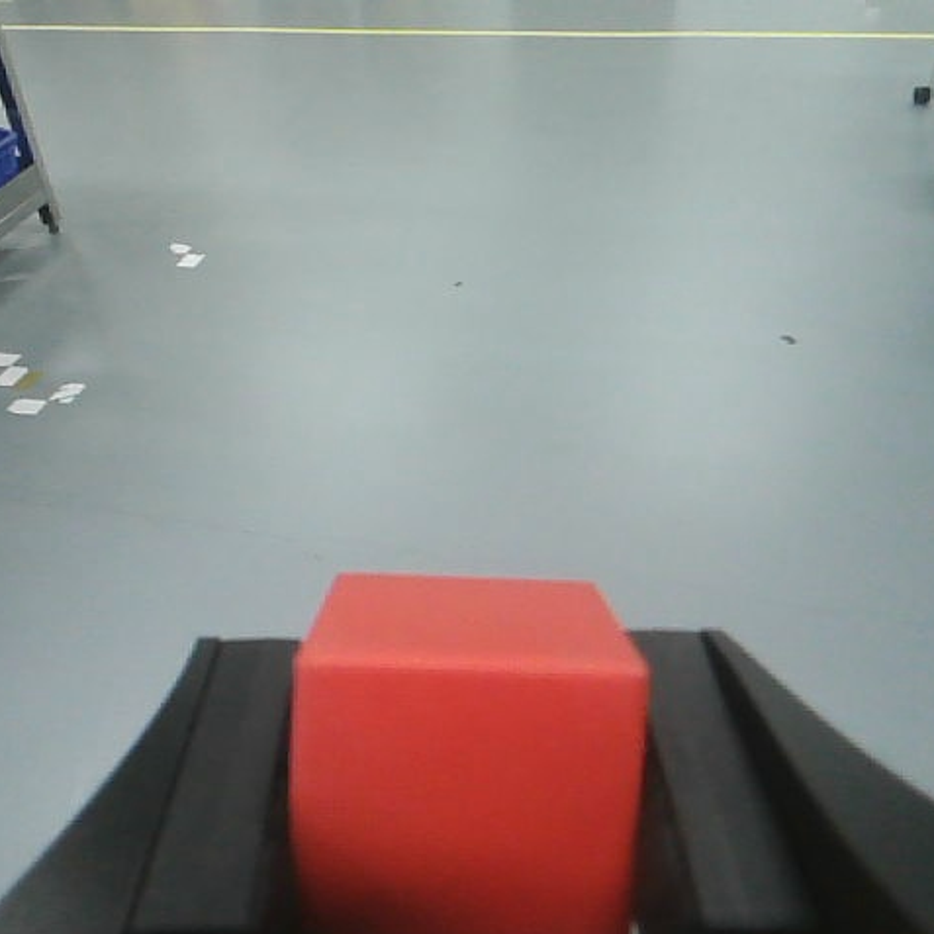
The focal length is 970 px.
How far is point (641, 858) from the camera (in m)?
0.08
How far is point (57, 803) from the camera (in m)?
1.19
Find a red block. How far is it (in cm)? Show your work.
Location: (465, 792)
Edges: (292, 757), (643, 757)
Size in pixels = 643 - 292 = 351 px
Actual size ~ 3.1 cm
Distance = focal length * actual size / size in pixels = 970 * 3.1 / 351 = 8.6 cm
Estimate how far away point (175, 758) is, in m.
0.09
